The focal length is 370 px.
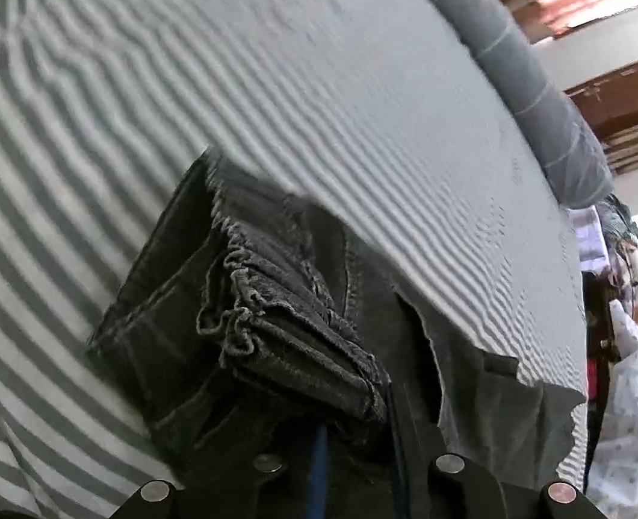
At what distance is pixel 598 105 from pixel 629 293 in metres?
2.086

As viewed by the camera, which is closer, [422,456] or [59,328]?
[422,456]

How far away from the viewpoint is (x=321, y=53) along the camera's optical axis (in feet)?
1.044

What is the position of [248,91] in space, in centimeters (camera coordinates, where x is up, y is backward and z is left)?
(11.9, -24.1, 5.2)

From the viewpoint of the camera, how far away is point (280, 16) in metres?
0.294

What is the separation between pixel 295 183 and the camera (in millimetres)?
247

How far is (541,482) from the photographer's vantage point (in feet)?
1.241

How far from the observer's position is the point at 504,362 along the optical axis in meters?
0.332

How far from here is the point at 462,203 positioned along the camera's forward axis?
425mm

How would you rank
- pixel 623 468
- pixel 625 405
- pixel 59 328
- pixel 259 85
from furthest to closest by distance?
pixel 625 405 > pixel 623 468 > pixel 259 85 > pixel 59 328

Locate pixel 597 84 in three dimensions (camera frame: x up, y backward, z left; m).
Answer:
(1.707, -2.413, -2.459)

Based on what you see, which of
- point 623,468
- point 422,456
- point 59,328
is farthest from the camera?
point 623,468

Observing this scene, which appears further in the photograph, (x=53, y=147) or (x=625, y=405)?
(x=625, y=405)

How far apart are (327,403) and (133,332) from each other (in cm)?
9.9

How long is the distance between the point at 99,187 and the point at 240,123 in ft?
0.340

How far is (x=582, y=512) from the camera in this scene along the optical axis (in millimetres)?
45

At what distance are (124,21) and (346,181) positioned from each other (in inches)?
8.15

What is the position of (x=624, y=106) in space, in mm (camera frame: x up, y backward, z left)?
(1550, -2393, -2785)

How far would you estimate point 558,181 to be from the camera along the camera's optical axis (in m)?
0.960

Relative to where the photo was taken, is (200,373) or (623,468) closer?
(200,373)

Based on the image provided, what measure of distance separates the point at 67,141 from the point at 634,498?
1880mm

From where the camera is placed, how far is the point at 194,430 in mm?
143

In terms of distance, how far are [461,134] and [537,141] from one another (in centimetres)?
59.6
